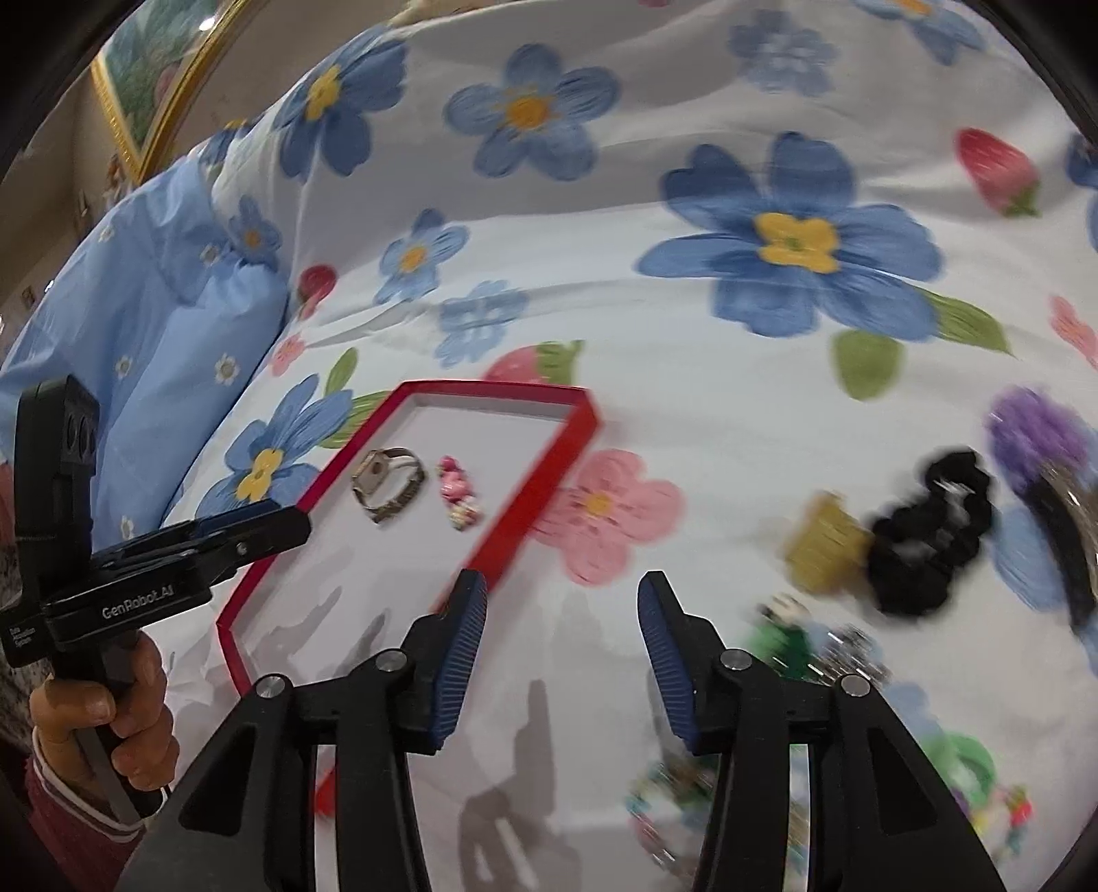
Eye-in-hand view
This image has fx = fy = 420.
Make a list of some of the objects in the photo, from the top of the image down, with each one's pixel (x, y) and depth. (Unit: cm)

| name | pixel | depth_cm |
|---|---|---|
| pink hair clip | [464, 512] | 25.1 |
| yellow hair claw clip | [830, 547] | 14.0 |
| red and white box | [312, 612] | 25.4 |
| green figurine | [781, 641] | 14.1 |
| beaded bracelet | [689, 783] | 12.4 |

